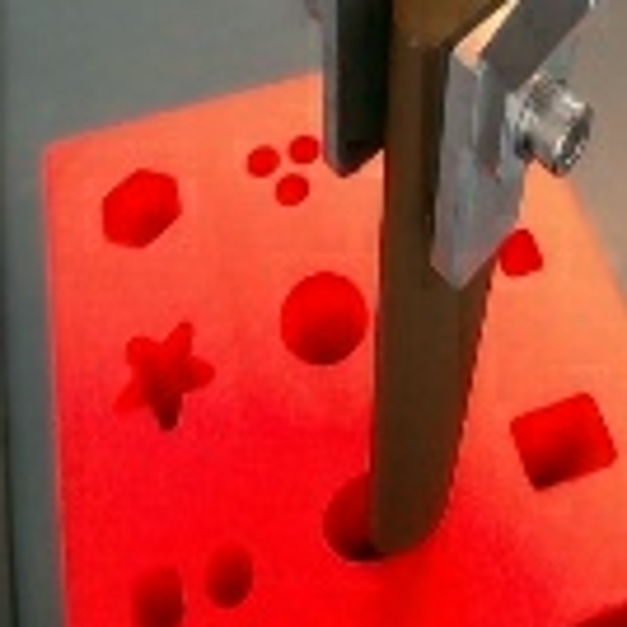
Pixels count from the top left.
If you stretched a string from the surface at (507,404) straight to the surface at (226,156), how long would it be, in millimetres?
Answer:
157
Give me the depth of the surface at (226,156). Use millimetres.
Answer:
347
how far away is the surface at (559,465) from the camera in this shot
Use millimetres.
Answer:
296
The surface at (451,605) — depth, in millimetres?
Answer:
244
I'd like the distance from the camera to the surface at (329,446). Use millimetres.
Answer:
275
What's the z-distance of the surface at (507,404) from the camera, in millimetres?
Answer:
278
